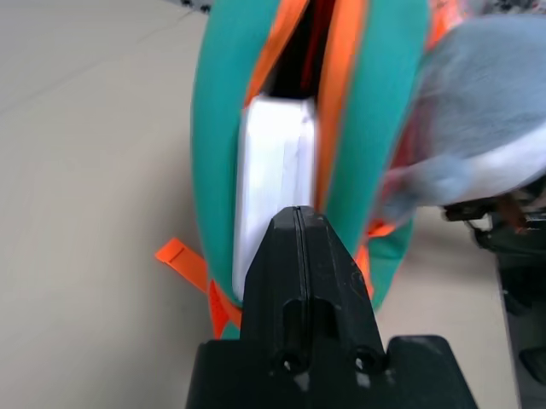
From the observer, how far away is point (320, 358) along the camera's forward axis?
62 millimetres

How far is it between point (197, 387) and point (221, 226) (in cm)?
8.8

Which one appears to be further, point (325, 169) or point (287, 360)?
point (325, 169)

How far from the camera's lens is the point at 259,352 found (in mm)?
63

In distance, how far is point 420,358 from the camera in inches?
2.42

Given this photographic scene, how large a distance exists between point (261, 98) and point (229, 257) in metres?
0.067

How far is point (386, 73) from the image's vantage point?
11.4 cm

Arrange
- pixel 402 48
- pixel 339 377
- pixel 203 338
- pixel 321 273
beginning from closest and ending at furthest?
pixel 339 377 → pixel 321 273 → pixel 402 48 → pixel 203 338

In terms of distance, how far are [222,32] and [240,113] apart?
1.19 inches

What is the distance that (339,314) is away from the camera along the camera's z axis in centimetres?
7.2

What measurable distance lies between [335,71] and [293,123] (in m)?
0.024

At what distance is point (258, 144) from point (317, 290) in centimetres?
5.8

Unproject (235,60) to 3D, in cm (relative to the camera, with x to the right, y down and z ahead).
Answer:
(-1.5, -5.4, 12.5)

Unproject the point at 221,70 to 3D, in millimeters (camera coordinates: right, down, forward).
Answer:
(-20, -51, 127)

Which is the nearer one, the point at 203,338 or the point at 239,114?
the point at 239,114

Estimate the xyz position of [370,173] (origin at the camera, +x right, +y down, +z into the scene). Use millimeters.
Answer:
(35, -12, 122)

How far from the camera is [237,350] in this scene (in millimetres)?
64

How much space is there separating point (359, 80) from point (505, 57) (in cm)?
5.9

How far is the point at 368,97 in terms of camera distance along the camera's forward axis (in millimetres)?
115

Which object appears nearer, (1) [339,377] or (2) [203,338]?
(1) [339,377]

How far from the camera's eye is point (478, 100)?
0.129 meters

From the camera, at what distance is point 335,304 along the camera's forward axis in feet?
0.243

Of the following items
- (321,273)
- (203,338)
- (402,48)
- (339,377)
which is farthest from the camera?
(203,338)
